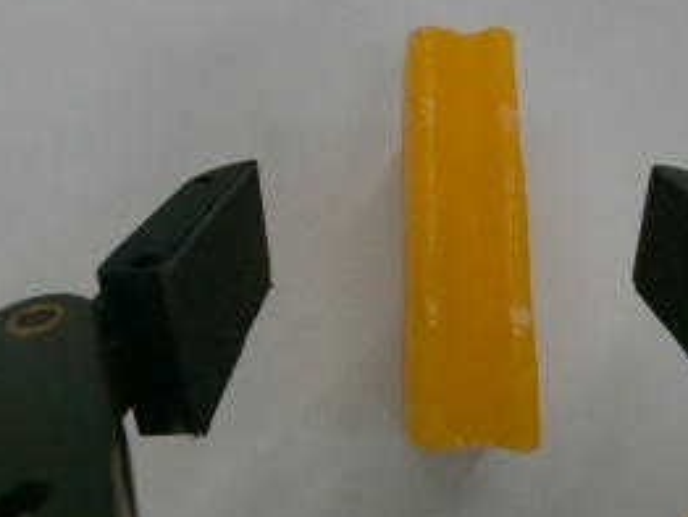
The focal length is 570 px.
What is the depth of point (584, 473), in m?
0.180
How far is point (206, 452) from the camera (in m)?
0.176
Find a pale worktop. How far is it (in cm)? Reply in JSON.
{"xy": [56, 35], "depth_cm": 22.1}
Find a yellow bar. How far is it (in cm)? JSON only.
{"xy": [468, 245], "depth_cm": 13.3}
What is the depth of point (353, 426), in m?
0.181
